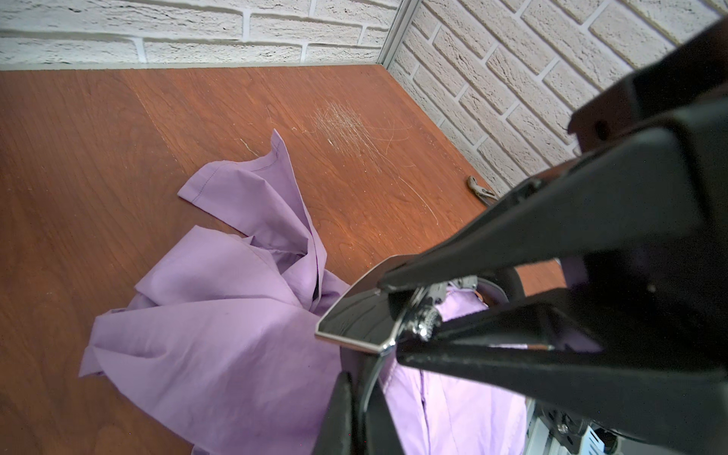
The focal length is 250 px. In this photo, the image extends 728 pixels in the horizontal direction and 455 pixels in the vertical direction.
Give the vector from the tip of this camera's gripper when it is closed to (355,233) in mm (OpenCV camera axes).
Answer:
(-6, -51, 297)

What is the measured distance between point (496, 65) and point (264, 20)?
498 mm

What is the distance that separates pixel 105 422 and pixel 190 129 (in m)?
0.328

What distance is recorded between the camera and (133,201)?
289 mm

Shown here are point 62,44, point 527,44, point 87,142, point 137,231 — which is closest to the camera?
point 137,231

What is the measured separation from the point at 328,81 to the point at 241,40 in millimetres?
181

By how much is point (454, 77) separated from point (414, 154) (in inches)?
9.76

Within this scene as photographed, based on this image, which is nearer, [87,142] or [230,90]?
[87,142]

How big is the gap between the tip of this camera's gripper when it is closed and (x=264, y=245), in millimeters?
249

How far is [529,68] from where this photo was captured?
0.537 metres

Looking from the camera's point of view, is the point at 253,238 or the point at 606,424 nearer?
the point at 606,424

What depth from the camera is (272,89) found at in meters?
0.482

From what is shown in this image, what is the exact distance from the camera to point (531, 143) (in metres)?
0.580

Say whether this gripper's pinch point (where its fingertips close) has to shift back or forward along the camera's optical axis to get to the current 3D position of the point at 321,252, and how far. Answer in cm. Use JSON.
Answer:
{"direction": "forward", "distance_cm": 22.8}

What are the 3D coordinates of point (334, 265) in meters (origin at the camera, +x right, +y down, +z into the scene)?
(-0.033, 0.040, 0.351)

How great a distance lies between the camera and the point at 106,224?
0.877ft

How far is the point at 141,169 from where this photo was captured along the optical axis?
310mm

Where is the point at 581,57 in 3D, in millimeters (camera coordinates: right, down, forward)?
(416, -310, 478)

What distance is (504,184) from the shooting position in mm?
649

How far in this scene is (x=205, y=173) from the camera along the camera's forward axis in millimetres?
334

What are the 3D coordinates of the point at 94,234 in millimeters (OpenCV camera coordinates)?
(-267, 0, 258)

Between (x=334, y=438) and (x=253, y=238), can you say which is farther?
(x=253, y=238)

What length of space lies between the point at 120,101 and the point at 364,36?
1.828 ft

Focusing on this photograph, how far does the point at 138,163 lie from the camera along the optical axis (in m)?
0.312

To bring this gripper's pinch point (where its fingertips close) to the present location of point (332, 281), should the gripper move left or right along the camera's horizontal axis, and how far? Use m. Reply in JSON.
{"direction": "left", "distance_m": 0.033}

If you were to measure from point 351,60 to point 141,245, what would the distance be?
65.1 centimetres

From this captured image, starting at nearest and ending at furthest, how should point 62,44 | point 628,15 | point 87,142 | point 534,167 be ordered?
point 87,142
point 62,44
point 628,15
point 534,167
